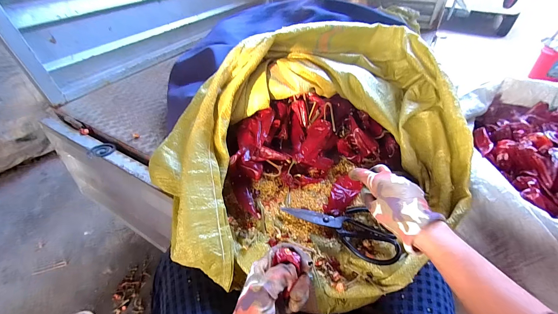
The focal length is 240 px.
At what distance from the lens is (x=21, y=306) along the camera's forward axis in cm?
98.3

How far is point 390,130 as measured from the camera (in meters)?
0.474

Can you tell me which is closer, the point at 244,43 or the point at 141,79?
the point at 244,43

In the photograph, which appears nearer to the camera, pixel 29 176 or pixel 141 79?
pixel 141 79

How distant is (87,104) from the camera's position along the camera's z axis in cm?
80.5

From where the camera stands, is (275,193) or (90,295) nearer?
(275,193)

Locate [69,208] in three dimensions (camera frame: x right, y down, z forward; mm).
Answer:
(-1164, 287, 1352)

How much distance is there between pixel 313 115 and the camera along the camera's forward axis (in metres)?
0.517

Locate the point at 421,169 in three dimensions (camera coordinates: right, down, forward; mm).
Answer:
(276, 25, 470)

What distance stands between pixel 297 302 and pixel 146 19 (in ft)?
3.624

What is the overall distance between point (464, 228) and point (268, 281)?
1.399 feet

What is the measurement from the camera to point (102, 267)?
105.6cm

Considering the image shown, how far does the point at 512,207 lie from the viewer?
415 mm

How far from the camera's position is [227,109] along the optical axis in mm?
401

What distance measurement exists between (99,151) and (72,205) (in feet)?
3.389

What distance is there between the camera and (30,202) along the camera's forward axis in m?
1.474

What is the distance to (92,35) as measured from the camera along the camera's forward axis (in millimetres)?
833

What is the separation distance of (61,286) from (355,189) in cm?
128.3

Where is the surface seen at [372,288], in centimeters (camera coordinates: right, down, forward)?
(13.8, 19.3, 35.9)

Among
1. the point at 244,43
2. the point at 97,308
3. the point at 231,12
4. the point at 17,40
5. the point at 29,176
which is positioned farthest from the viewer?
the point at 29,176

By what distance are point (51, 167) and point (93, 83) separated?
122.5 cm

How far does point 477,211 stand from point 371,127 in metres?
0.249

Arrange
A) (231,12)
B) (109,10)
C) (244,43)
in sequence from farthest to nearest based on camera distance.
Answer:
1. (231,12)
2. (109,10)
3. (244,43)
